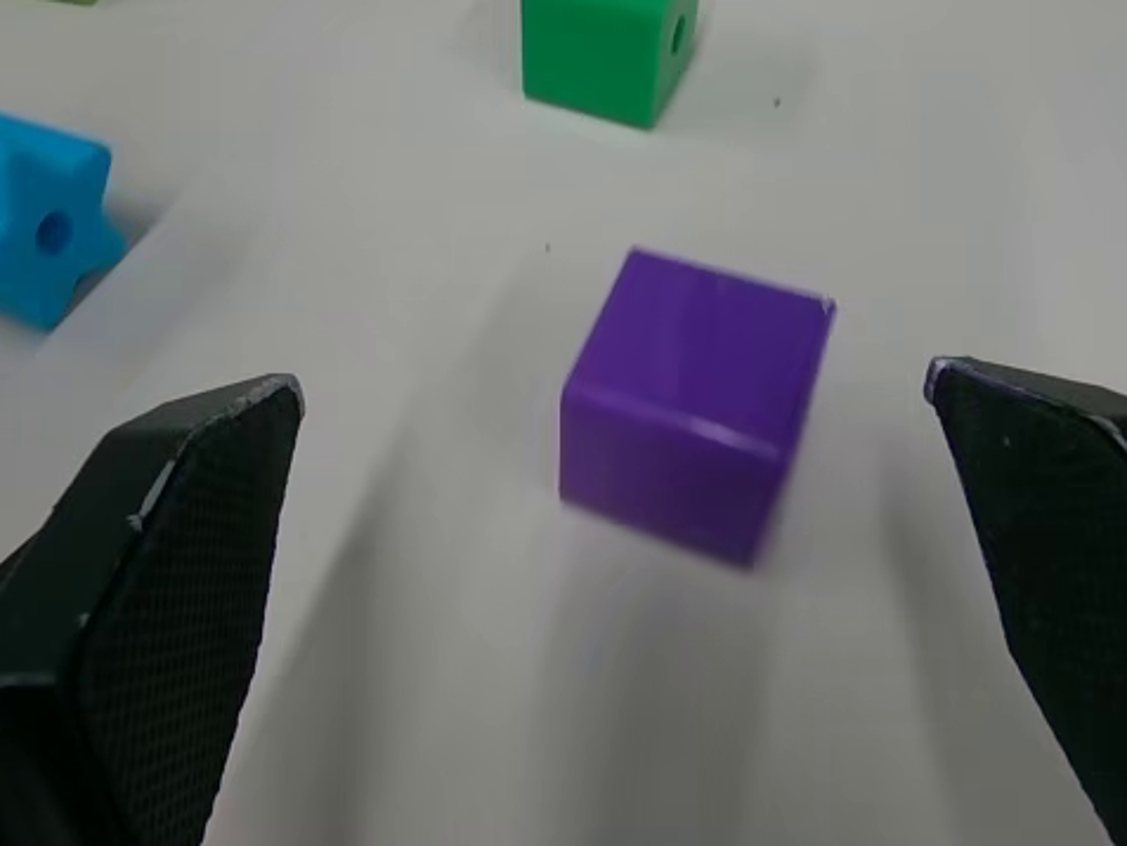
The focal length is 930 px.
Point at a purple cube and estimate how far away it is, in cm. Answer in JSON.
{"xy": [693, 381], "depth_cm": 11.1}
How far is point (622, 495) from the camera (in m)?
0.121
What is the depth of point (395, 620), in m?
0.117
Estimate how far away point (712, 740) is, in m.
0.108
